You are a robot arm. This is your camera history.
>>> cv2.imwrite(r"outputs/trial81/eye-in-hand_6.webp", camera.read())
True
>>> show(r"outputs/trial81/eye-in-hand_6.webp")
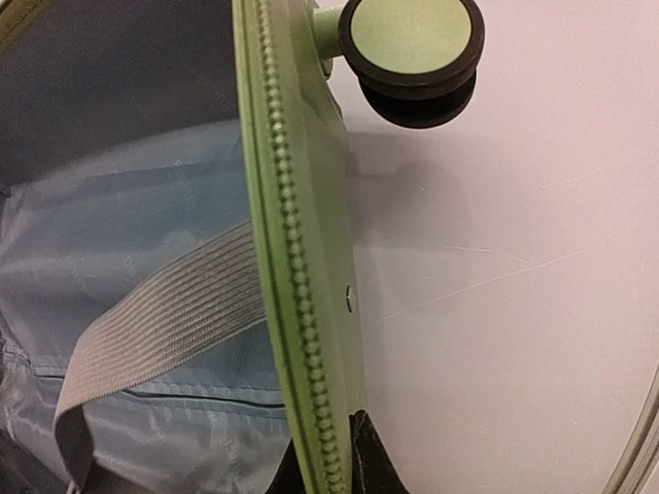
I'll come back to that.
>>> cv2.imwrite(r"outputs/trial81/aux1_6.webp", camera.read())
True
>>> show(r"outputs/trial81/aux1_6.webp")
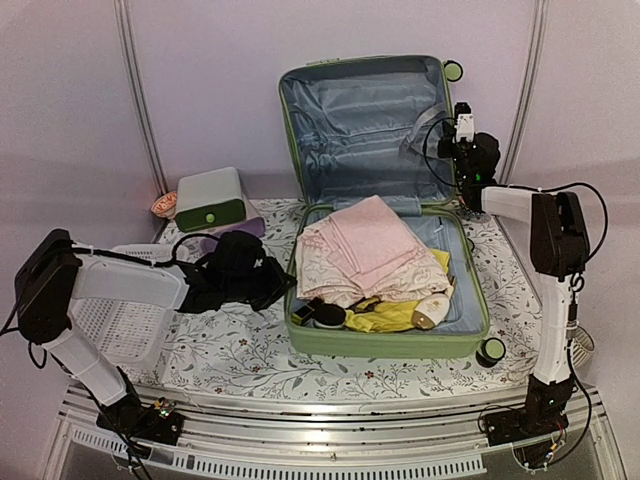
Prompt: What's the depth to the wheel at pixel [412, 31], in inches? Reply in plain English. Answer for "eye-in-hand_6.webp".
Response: The z-distance from the camera to the wheel at pixel [412, 31] is 3.6 in.

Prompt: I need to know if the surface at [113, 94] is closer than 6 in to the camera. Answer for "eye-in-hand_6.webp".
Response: Nope

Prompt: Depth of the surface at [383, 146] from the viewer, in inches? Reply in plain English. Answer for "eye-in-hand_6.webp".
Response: The camera's distance to the surface at [383, 146] comes out to 8.9 in.

